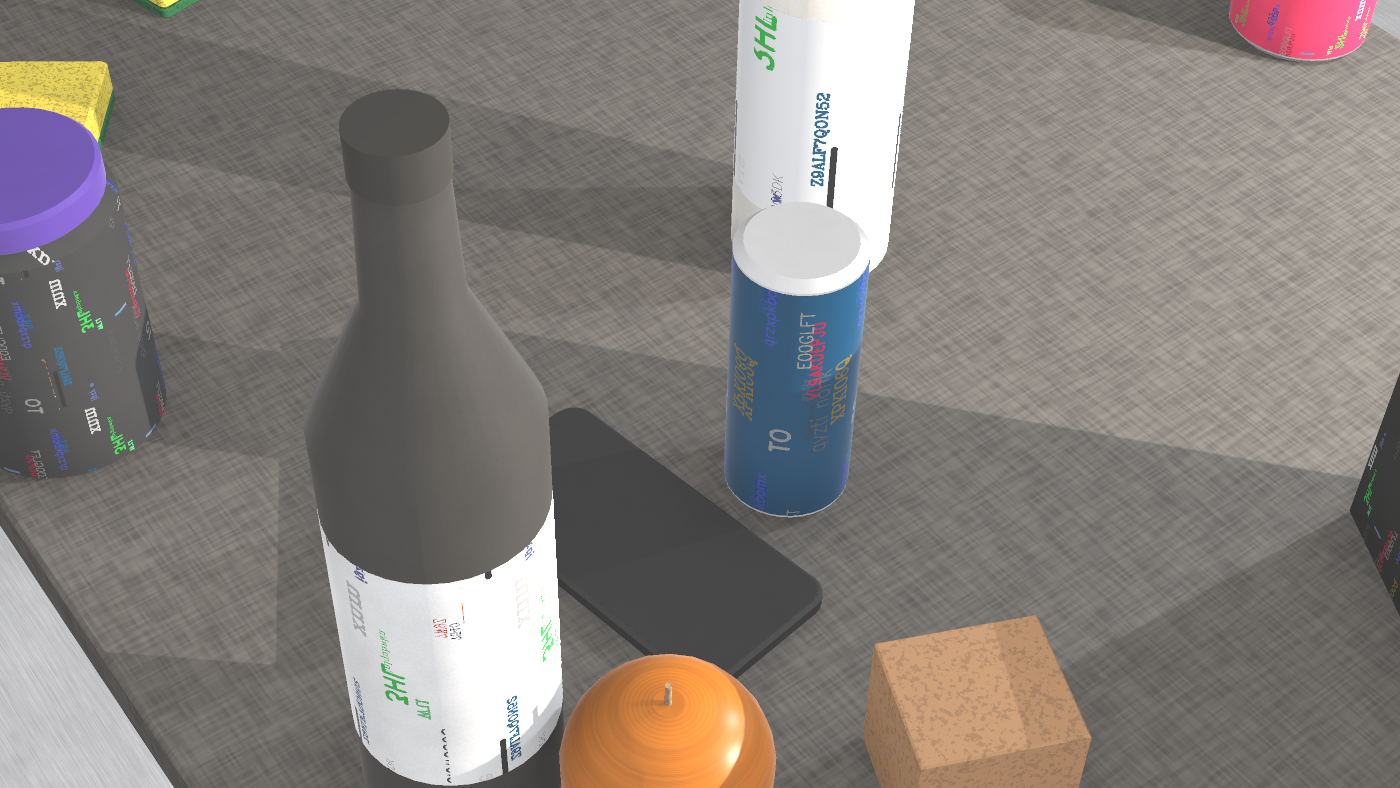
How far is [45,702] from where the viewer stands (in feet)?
6.287

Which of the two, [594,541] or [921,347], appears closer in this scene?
[594,541]

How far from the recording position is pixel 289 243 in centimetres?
97.8

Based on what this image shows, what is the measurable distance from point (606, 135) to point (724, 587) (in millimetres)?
307

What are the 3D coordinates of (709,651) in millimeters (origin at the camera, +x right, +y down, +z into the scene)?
(4, 101, 799)

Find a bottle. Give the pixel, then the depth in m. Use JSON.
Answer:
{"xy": [434, 486], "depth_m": 0.611}

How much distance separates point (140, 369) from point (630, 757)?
0.297 m

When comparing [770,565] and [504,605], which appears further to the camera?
[770,565]

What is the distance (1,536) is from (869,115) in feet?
4.667

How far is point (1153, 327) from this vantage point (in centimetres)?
94.7

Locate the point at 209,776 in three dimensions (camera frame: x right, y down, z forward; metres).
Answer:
(-0.183, 0.143, 0.765)

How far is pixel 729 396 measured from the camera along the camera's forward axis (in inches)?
32.75

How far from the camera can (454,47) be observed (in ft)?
3.580

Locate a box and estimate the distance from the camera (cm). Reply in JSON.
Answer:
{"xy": [974, 711], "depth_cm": 72.0}

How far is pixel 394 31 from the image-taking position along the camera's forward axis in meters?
1.101

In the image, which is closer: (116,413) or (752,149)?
(116,413)

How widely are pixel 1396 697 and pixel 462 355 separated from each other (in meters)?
0.416

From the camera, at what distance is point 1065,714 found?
720mm

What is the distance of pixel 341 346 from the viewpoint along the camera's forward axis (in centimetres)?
61.1
